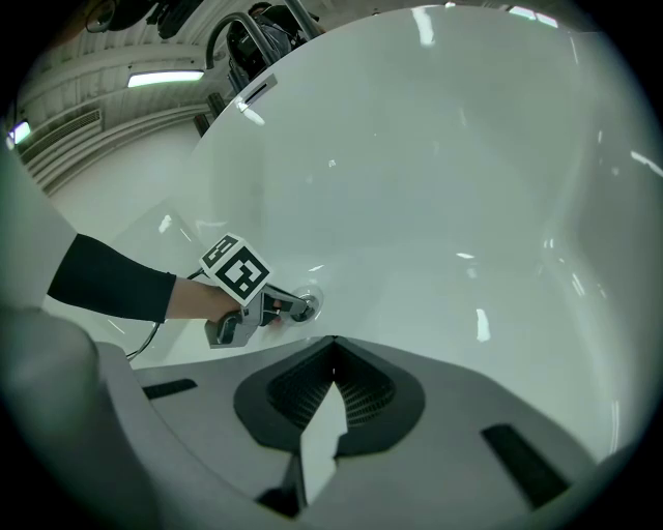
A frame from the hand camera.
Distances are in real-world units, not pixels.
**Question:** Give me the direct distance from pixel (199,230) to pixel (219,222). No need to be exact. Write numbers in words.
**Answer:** Seventeen centimetres

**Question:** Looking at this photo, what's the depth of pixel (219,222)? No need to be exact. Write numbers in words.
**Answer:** Forty-four centimetres

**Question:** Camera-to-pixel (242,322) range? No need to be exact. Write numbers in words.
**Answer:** Twenty centimetres

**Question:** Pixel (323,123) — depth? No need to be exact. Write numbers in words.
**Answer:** Twenty-two centimetres

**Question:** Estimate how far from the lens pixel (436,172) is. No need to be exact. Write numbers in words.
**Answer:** Twenty-one centimetres

